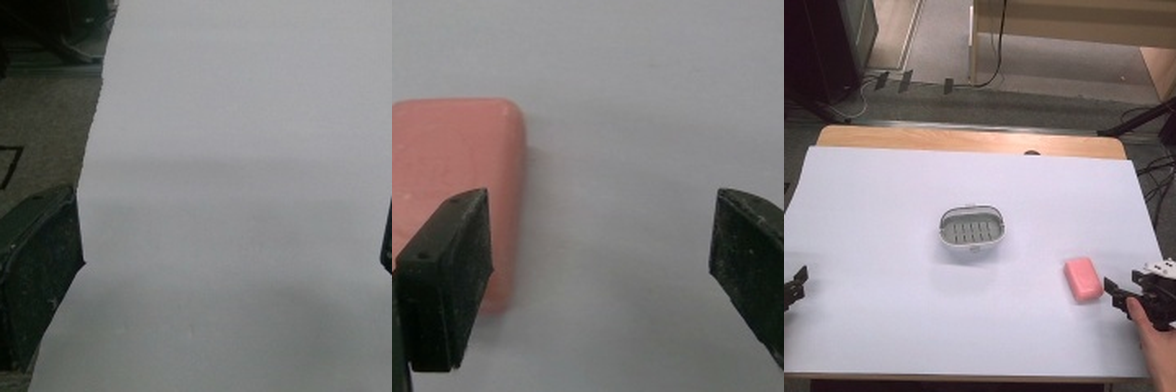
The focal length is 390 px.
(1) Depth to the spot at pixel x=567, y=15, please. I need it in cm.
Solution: Roughly 20.2 cm.
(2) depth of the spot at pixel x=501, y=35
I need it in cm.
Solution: Roughly 19.7 cm.
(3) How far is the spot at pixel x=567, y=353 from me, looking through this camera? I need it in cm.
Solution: Roughly 12.4 cm.
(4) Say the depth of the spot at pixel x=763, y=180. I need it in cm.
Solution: Roughly 15.2 cm.
